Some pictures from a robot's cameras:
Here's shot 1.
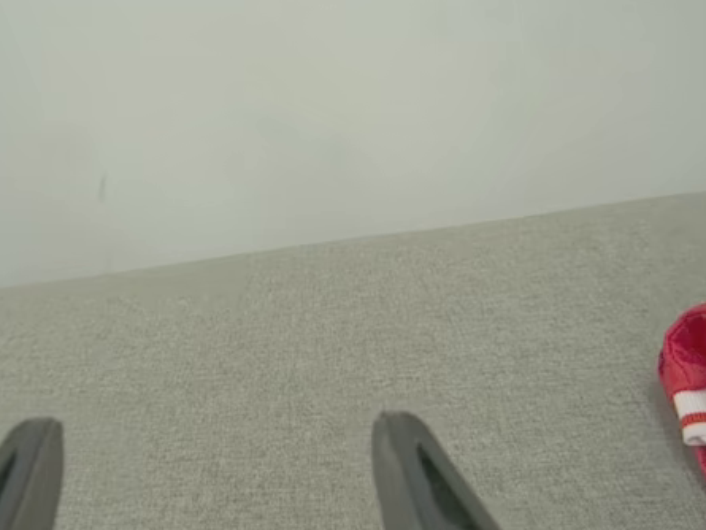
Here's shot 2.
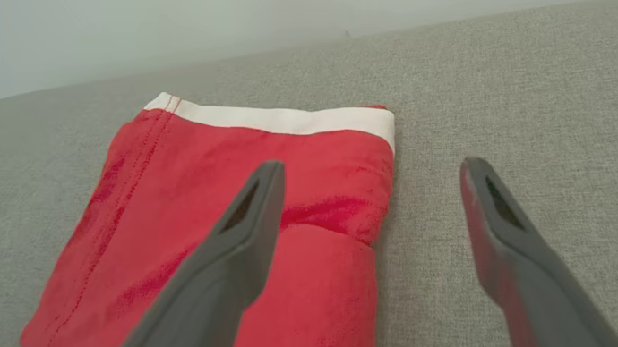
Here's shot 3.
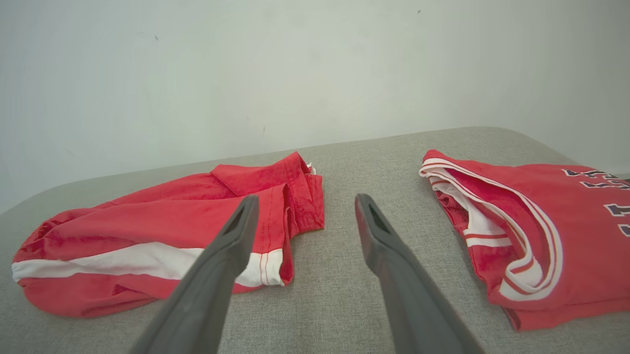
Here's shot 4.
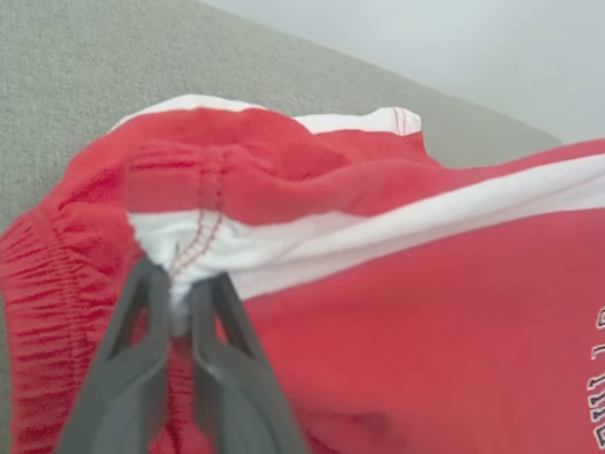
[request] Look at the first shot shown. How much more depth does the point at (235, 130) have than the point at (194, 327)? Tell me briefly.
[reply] About 24.3 cm.
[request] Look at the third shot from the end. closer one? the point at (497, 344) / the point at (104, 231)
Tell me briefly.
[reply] That would be the point at (497, 344).
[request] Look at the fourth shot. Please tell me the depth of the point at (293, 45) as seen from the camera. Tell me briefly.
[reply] Close to 42.6 cm.
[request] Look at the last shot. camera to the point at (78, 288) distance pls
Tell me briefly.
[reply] Maybe 13.9 cm.
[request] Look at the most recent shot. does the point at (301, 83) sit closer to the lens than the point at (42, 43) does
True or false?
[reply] false
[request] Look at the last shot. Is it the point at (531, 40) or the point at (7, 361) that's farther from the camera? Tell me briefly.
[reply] The point at (531, 40), it's more distant.
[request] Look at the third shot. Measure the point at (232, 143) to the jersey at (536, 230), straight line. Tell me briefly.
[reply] About 64.8 cm apart.
